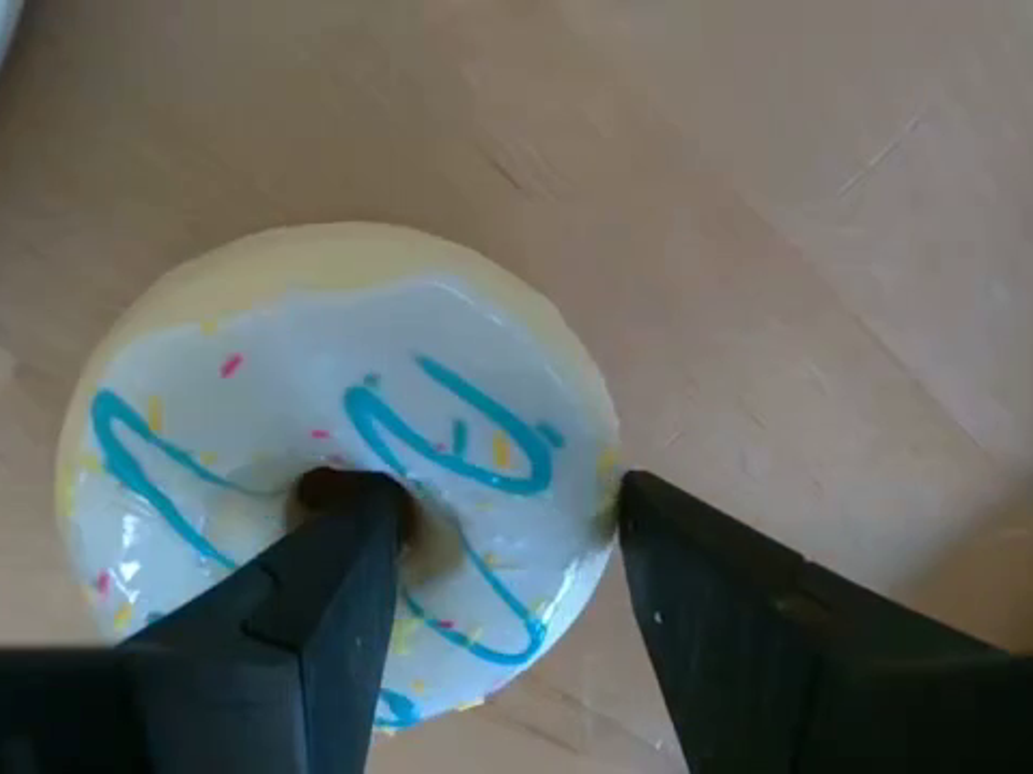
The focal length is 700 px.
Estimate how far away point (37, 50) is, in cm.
9.4
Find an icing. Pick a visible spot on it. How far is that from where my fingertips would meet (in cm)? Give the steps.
Where the fingertips would meet: at (524, 502), depth ≈ 10.9 cm
Icing: at (403, 375), depth ≈ 9.2 cm
Forward = object depth − fingertip depth = 9.2 − 10.9 = -1.7 cm
Right of the fingertips ≈ -1.8 cm
Down from the fingertips ≈ -2.0 cm
Distance = √(forward² + right² + down²) = √((-1.7)² + (-1.8)² + (-2.0)²) = 3.2 cm
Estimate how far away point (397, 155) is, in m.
0.10
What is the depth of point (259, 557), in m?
0.07
